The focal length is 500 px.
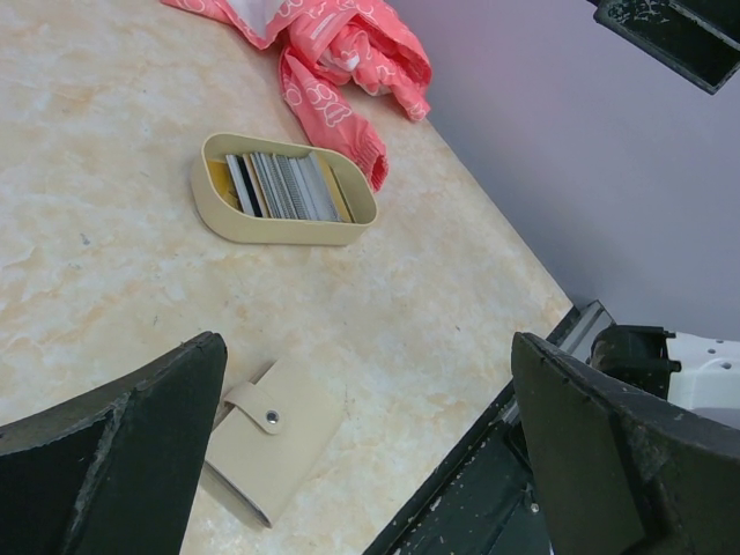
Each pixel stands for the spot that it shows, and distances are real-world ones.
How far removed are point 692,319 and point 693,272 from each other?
7.6 centimetres

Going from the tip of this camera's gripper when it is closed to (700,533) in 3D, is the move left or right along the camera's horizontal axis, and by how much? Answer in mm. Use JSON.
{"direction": "right", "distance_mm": 44}

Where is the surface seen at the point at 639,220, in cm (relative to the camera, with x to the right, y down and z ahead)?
(41.1, -8.7, 75.9)

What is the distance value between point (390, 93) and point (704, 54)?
576mm

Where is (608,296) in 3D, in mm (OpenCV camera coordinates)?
(392, 32, 820)

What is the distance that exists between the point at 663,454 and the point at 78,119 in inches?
19.19

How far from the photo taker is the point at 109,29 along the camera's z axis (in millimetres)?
508

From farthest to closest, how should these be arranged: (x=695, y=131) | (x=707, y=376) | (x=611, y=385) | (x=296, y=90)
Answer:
(x=695, y=131) > (x=296, y=90) > (x=707, y=376) > (x=611, y=385)

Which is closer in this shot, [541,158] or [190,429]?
[190,429]

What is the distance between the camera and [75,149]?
408 millimetres

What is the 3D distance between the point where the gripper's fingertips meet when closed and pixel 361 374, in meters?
0.32

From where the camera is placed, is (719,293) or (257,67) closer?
(257,67)

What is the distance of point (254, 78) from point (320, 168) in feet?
0.62

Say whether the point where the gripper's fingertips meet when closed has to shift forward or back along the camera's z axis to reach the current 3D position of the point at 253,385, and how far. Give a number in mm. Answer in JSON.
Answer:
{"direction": "forward", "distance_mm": 219}

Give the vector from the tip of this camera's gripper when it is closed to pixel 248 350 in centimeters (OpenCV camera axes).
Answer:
(-9.8, 4.0, 25.6)

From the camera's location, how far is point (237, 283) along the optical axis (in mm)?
433

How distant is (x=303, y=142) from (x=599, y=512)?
559mm

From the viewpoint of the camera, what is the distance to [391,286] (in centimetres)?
55.2

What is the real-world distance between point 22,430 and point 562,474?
0.10 m

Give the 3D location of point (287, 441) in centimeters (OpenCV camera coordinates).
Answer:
(-6.1, 11.9, 36.3)

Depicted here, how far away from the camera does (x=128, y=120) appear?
458 mm

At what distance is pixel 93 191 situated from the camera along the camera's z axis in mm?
398

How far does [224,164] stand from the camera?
476mm

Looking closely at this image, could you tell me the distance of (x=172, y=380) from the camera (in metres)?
0.11

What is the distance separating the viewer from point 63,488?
0.07 meters

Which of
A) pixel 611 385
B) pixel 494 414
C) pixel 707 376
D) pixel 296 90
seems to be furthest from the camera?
pixel 296 90
